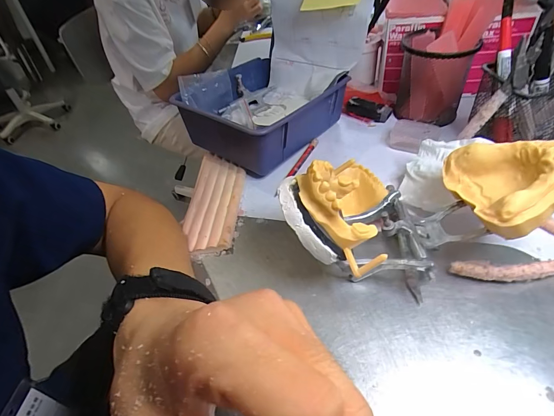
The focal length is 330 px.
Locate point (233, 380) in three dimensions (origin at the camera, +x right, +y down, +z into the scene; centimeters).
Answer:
(-1.2, 4.7, 9.2)

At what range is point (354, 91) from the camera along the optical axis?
20.08 inches

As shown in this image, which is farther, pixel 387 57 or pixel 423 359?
pixel 387 57

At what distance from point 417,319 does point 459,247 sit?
0.09 meters

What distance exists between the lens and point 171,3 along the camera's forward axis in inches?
39.78

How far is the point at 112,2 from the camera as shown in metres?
0.82

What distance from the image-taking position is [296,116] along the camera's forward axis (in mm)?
366

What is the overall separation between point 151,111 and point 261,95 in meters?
0.67

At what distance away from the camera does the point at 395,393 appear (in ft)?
0.72

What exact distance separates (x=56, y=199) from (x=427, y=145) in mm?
351

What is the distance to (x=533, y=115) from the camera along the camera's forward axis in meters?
0.34

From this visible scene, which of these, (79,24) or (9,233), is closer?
(9,233)

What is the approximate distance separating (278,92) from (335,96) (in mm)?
110

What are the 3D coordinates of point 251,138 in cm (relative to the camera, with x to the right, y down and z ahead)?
(-2.6, -7.1, 34.2)

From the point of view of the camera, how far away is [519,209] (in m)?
0.23

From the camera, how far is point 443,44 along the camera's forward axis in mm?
391

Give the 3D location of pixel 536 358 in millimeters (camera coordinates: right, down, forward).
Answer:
(178, 103, 229)

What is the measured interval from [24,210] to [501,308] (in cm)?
36.8

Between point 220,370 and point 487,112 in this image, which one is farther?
point 487,112

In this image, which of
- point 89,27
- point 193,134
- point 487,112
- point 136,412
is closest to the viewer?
point 136,412

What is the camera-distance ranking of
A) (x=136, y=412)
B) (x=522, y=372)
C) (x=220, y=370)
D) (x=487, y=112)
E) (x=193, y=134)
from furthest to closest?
1. (x=193, y=134)
2. (x=487, y=112)
3. (x=522, y=372)
4. (x=136, y=412)
5. (x=220, y=370)

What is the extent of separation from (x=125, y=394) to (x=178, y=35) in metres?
1.09

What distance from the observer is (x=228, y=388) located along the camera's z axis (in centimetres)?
9.2
